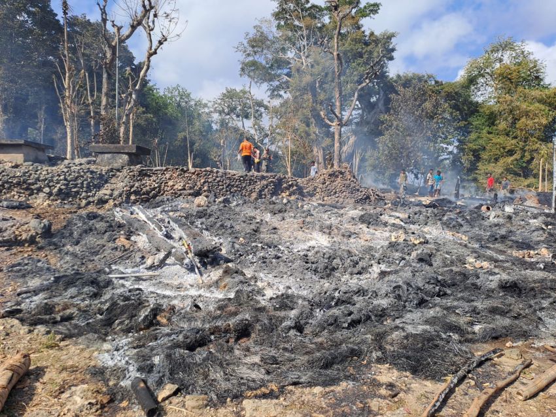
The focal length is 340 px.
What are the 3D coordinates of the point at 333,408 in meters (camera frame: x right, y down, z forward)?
(0.46, 1.66, 2.83)

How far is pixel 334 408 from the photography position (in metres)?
2.82

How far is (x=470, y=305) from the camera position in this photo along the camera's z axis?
16.1ft

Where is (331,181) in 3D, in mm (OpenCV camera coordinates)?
(2120, -1066, 13562)

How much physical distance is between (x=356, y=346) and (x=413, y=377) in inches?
27.4

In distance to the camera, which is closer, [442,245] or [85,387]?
[85,387]

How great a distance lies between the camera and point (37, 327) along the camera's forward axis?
4059 mm

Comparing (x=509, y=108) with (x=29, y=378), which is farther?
(x=509, y=108)

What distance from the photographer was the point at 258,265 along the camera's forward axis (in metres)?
6.84

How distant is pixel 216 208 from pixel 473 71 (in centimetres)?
2289

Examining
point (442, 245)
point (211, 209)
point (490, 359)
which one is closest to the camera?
point (490, 359)

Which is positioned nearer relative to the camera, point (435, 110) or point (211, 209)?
point (211, 209)

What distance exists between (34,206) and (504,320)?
10.3 meters

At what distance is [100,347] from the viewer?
12.4 feet

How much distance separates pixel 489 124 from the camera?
2292 cm

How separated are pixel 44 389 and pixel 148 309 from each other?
5.28 ft

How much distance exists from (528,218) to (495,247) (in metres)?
3.61

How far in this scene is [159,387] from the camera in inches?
121

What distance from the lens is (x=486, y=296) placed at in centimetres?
528

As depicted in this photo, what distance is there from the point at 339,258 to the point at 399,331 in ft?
9.56

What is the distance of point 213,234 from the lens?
8.12m

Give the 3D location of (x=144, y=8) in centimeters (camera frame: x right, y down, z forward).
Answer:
(-518, -779, 1328)

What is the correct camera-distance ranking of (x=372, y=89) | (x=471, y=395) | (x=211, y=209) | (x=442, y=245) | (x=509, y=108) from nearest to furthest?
(x=471, y=395)
(x=442, y=245)
(x=211, y=209)
(x=509, y=108)
(x=372, y=89)
